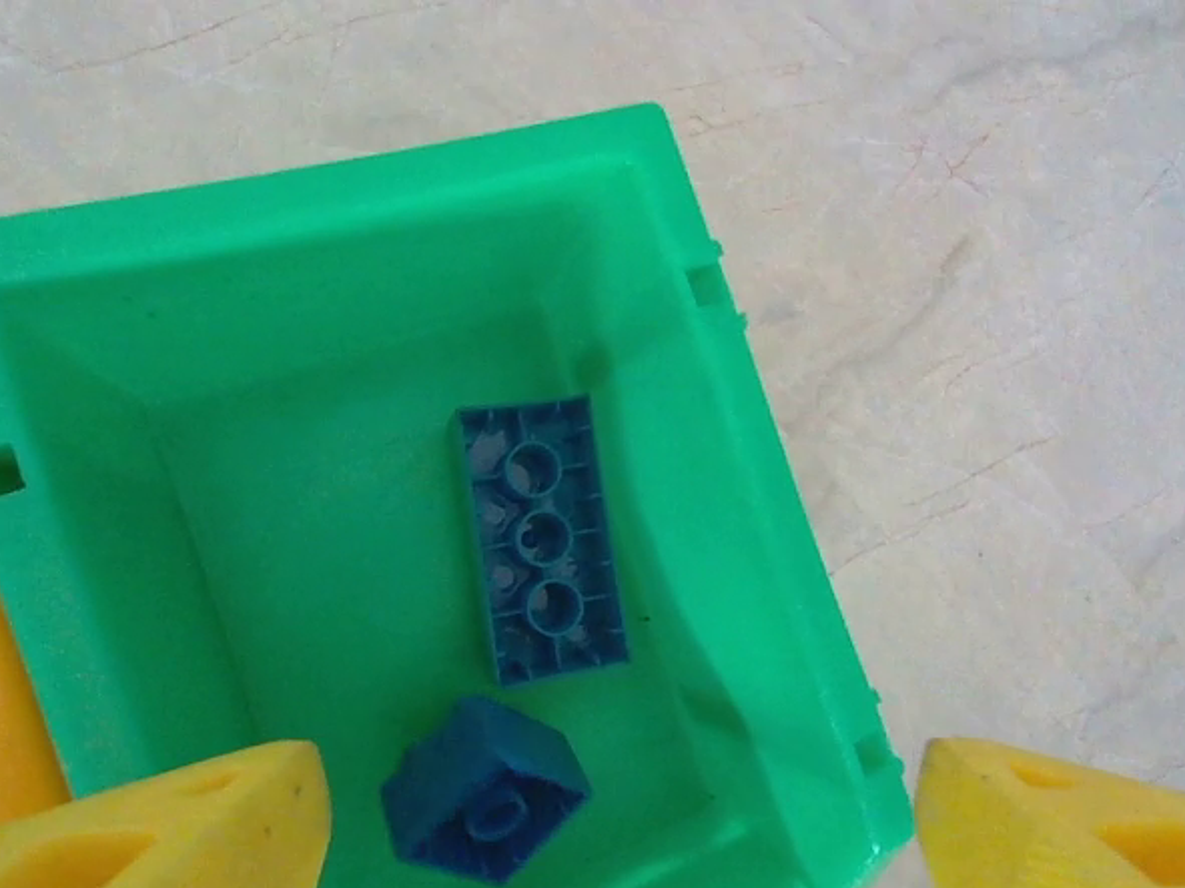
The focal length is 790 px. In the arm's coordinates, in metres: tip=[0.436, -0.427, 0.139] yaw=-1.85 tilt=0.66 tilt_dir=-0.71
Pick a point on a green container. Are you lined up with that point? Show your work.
Green container: pixel (756, 502)
Going straight down, the gripper lands at: (494, 694)
Gap right in the image ≈ 0.038 m
Gap up in the image ≈ 0.038 m
Image right, in the arm's axes = (cos(yaw), sin(yaw)) = (cos(-1.85), sin(-1.85)) = (-0.276, -0.961)
Image up, in the arm's axes = (-sin(yaw), cos(yaw)) = (0.961, -0.276)
Move = gap right · image right + gap up · image up = 0.038 · (-0.276, -0.961) + 0.038 · (0.961, -0.276) = (0.026, -0.047) m
New position = tip + move = (0.436, -0.427) + (0.026, -0.047) = (0.462, -0.474) m
Length of the move = √(0.026² + (-0.047)²) = 0.054 m
Lined up (within 0.02 m)? 0.054 ≥ 0.02, so no
